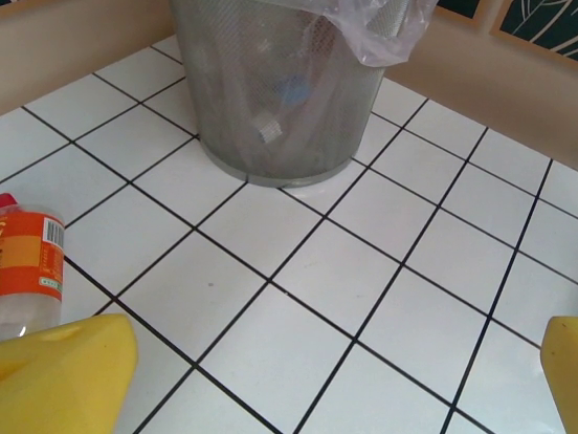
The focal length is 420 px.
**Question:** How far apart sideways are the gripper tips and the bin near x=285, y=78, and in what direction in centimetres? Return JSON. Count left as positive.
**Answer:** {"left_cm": 4.5}

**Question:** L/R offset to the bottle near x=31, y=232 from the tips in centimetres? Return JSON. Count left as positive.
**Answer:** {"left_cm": 25.6}

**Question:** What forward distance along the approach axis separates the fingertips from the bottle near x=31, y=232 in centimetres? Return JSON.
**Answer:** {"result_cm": 22.0}

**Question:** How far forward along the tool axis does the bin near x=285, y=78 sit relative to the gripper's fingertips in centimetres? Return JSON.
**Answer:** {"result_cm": 29.7}

